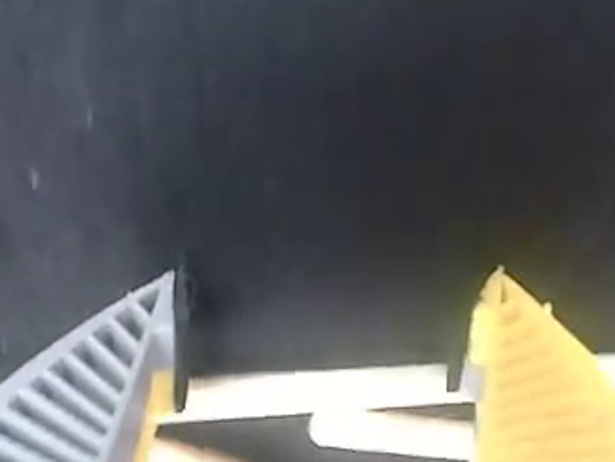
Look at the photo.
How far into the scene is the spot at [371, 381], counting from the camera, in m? 0.129 metres
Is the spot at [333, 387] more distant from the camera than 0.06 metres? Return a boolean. true
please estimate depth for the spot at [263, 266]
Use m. 0.125 metres
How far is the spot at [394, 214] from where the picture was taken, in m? 0.123 metres
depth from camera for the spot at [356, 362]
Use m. 0.133 metres
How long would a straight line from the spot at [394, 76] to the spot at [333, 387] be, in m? 0.047 metres
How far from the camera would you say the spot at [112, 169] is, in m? 0.119 metres
